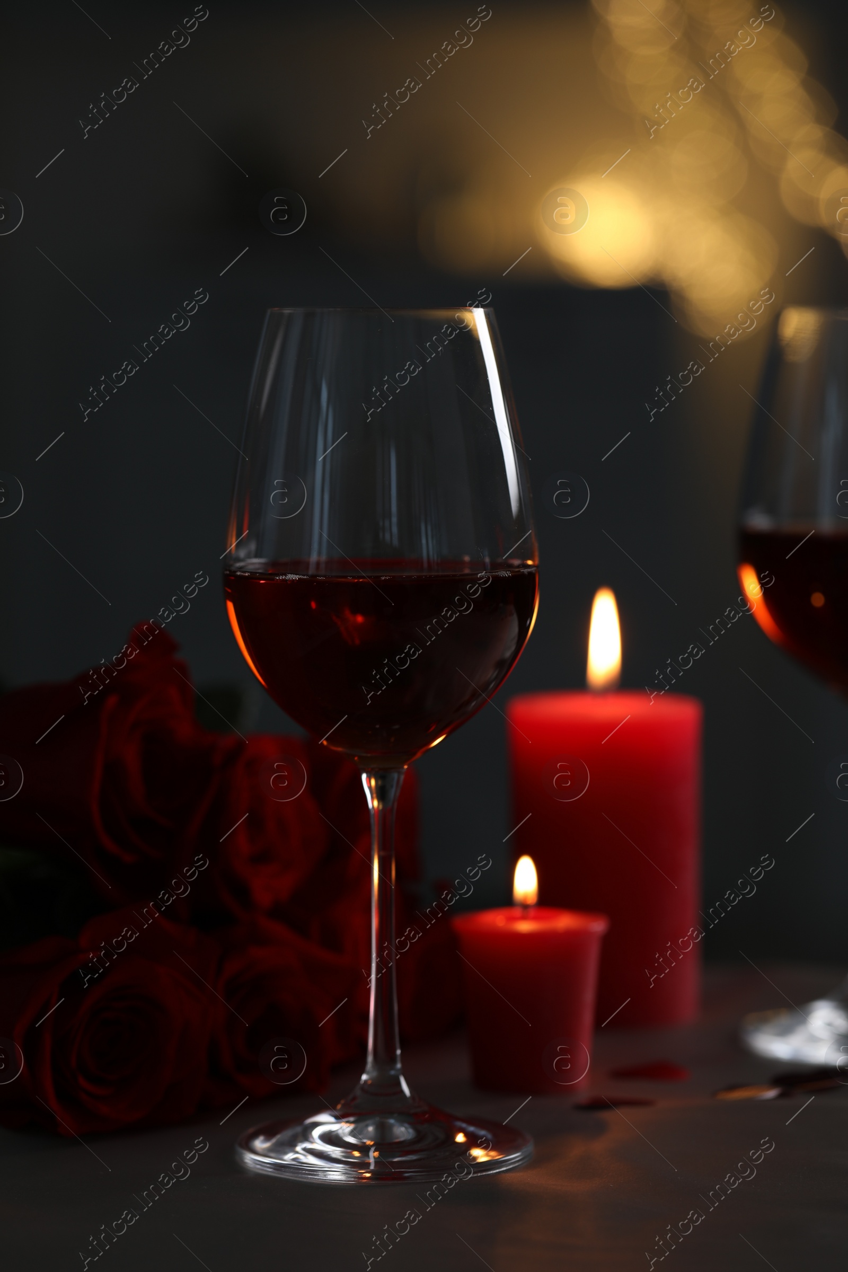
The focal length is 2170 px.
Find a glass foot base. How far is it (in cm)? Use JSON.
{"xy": [383, 1148], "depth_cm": 53.0}
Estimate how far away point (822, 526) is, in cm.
67.9
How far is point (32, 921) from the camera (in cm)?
60.4
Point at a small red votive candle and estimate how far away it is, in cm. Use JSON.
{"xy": [530, 990], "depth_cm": 60.8}
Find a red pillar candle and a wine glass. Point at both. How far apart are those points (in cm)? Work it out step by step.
Red pillar candle: at (617, 833), depth ≈ 67.6 cm
Wine glass: at (378, 633), depth ≈ 53.1 cm
Gap in the image plane ≈ 9.5 cm
Depth gap = 67.6 - 53.1 = 14.5 cm
Distance = √(gap in the image plane² + depth gap²) = √(9.5² + 14.5²) = 17.3 cm
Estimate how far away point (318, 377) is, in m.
0.53
